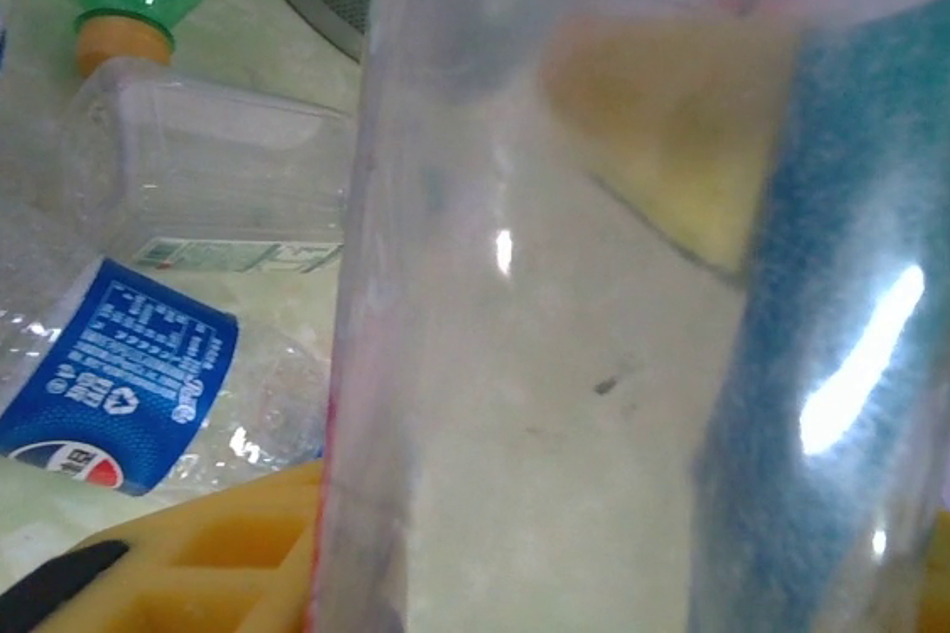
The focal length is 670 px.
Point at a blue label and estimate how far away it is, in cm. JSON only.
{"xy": [118, 397], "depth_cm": 16.7}
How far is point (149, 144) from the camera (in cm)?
19.6
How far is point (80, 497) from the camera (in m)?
0.196
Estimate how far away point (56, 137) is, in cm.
23.7
